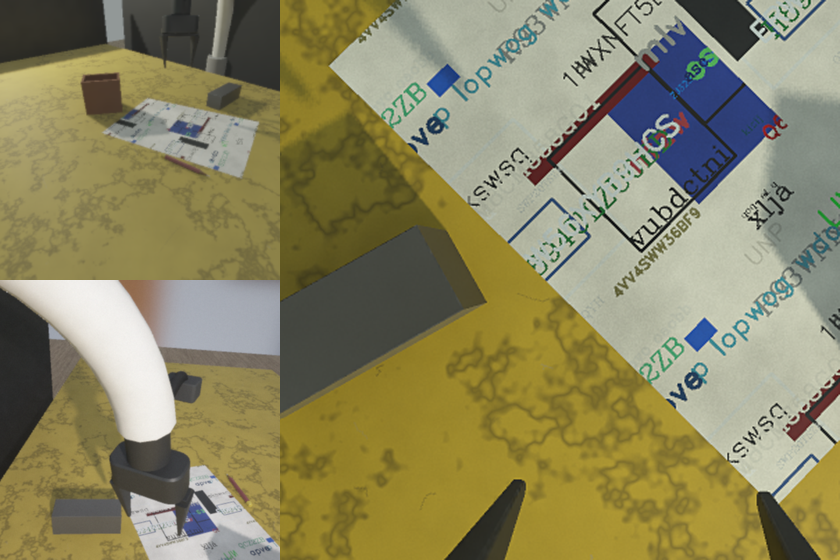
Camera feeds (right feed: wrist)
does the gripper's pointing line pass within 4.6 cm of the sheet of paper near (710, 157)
no
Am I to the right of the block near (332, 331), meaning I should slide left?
yes
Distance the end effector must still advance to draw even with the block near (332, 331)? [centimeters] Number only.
6
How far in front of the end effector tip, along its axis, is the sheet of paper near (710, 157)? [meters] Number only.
0.12
